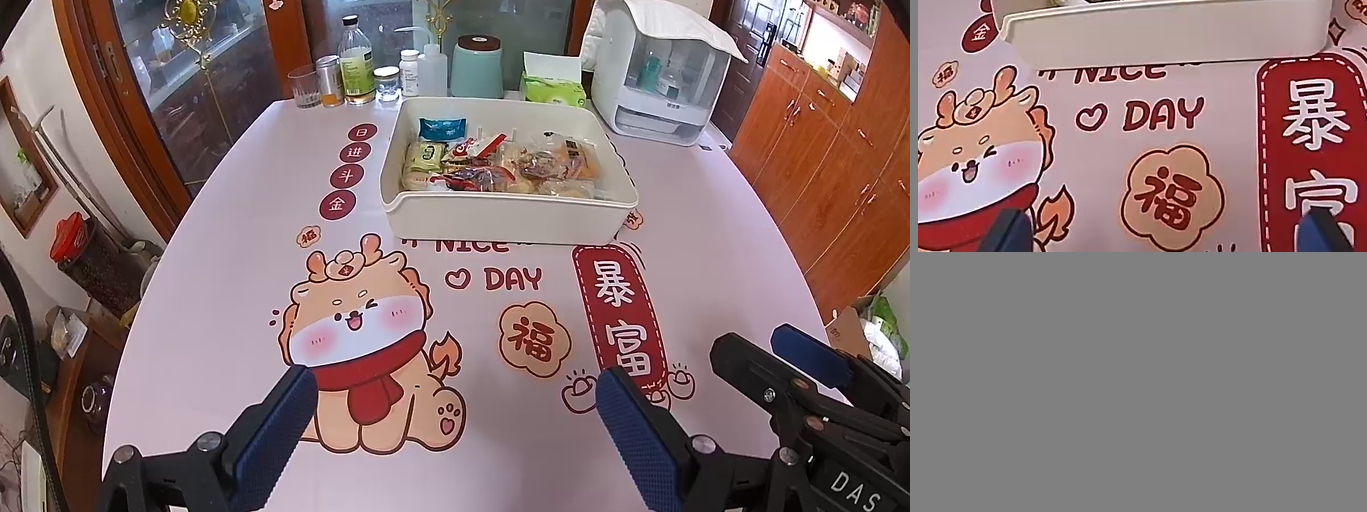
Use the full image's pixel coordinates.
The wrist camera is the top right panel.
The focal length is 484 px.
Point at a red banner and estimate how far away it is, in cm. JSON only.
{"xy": [1321, 152], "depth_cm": 35.7}
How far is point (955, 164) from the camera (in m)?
0.43
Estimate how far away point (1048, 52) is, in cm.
44.9
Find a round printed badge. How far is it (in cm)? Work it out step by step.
Location: (1173, 197)
Endpoints: (1135, 235), (1207, 157)
Size in the image = sqrt((1207 - 1135)^2 + (235 - 157)^2) = 106 px
Actual size: about 8.3 cm
Distance = focal length * actual size / size in the image = 484 * 8.3 / 106 = 37.9 cm
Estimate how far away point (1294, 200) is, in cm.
33.9
